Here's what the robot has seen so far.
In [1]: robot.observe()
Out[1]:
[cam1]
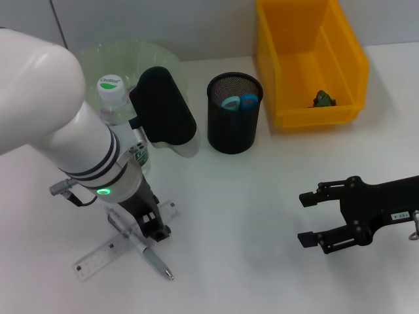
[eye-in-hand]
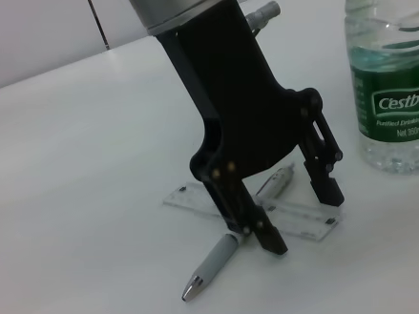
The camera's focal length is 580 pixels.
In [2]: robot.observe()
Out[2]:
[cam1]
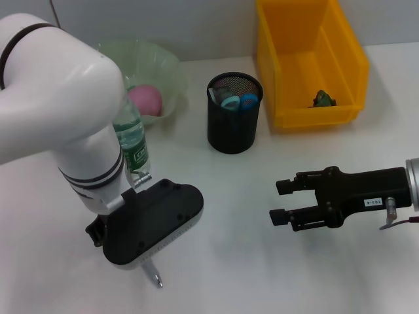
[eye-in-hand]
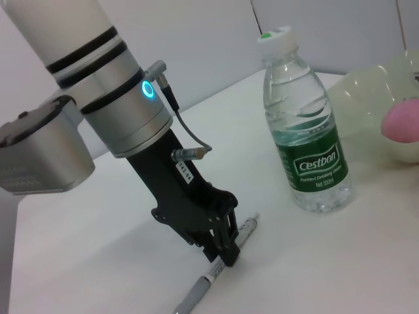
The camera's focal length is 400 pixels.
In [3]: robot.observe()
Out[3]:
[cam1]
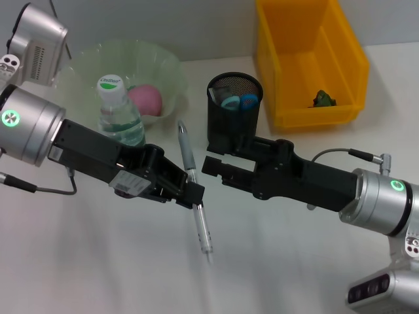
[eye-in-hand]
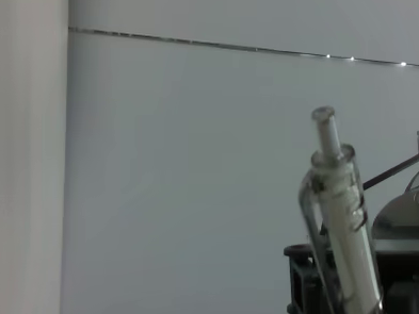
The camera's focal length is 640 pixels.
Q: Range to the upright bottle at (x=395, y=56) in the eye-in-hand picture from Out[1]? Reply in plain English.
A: It's about 0.352 meters away.
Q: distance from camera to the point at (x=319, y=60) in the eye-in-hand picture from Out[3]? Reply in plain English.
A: It's roughly 0.739 meters from the lens.
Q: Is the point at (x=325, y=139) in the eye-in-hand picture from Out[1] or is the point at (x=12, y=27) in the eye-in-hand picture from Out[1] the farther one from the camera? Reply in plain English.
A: It would be the point at (x=12, y=27) in the eye-in-hand picture from Out[1].
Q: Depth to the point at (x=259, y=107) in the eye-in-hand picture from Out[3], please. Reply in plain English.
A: 0.757 meters.
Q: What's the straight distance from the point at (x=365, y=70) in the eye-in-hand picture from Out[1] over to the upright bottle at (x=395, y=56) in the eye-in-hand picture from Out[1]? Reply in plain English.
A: About 0.022 meters apart.
